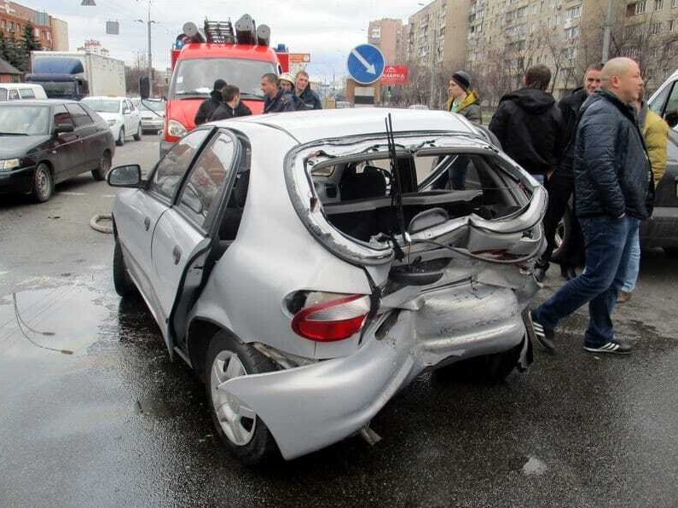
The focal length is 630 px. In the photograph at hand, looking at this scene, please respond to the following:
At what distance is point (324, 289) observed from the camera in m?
2.51

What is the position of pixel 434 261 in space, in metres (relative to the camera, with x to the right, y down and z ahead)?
(0.46, 0.03, 3.02)

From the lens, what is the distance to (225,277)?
2.87 metres

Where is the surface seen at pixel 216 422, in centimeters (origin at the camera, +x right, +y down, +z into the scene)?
(-61, 84, 313)

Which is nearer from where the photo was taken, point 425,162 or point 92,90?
point 425,162

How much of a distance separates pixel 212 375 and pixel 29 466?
94 centimetres

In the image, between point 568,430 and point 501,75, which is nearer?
point 568,430

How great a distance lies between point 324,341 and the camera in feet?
8.40

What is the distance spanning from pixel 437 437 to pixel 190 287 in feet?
4.86

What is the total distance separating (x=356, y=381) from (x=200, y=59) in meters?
10.3

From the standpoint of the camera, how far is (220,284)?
9.53 feet

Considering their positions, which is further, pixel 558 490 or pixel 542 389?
pixel 542 389

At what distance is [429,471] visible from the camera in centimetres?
297

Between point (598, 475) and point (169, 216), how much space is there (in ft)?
8.84

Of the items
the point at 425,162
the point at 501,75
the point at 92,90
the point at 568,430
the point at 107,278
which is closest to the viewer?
the point at 568,430

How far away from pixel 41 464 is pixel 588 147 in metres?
3.56

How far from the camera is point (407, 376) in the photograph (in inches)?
112

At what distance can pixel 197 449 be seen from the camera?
3.13 metres

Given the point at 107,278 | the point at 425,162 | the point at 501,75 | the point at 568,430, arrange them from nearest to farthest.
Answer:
the point at 568,430
the point at 107,278
the point at 425,162
the point at 501,75

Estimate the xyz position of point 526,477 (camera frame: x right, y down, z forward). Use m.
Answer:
(0.88, 1.05, 2.93)

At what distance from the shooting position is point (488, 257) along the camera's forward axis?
9.97ft

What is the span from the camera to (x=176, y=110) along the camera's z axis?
10.7 m

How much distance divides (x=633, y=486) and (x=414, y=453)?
1013 mm
